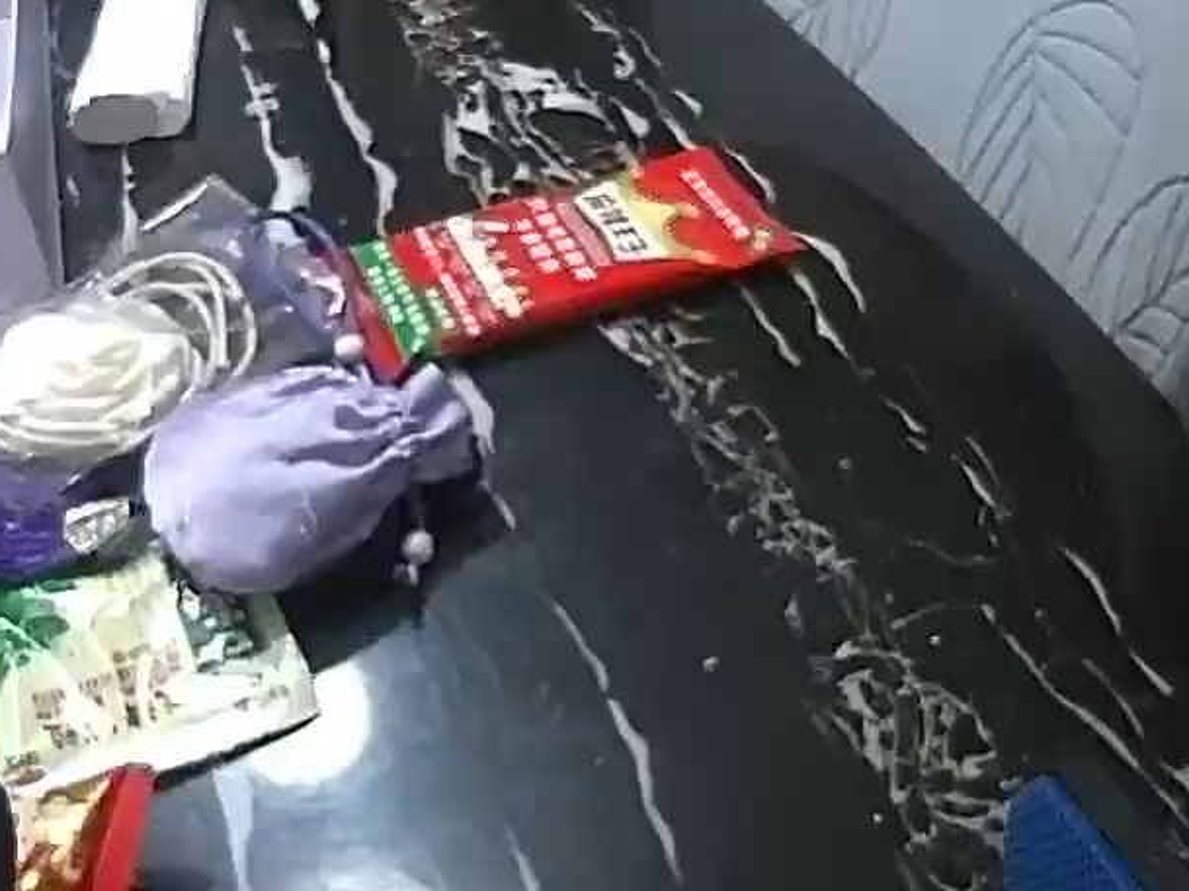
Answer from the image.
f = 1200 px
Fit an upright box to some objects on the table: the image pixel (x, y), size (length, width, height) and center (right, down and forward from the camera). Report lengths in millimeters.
purple drawstring pouch: [260, 483], [75, 44, 37], [-65, 14, 273] mm

